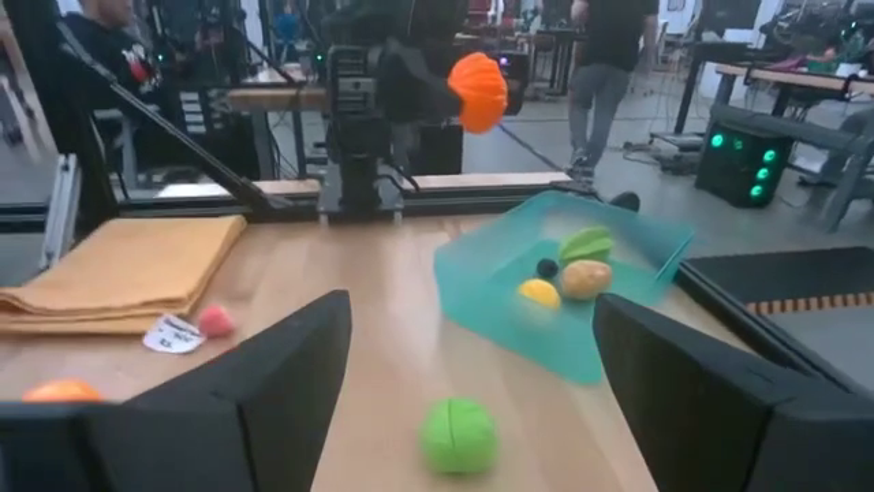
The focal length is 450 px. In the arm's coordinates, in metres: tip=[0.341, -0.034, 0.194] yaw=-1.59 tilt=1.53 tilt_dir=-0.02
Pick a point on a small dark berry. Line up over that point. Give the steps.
Small dark berry: pixel (548, 268)
Going straight down, the gripper lands: below the image
Offset right in the image ≈ 0.118 m
Offset up in the image ≈ 0.363 m
Image right, in the arm's axes = (cos(yaw), sin(yaw)) = (cos(-1.59), sin(-1.59)) = (-0.019, -1.000)
Image up, in the arm's axes = (-sin(yaw), cos(yaw)) = (1.000, -0.019)
Move = offset right × image right + offset up × image up = 0.118 × (-0.019, -1.000) + 0.363 × (1.000, -0.019) = (0.361, -0.125) m
Target = tip + move = (0.341, -0.034) + (0.361, -0.125) = (0.702, -0.159) m
Length of the move = √(0.361² + (-0.125)²) = 0.382 m
Lined up before moving (within 0.02 m)? 0.382 ≥ 0.02, so no
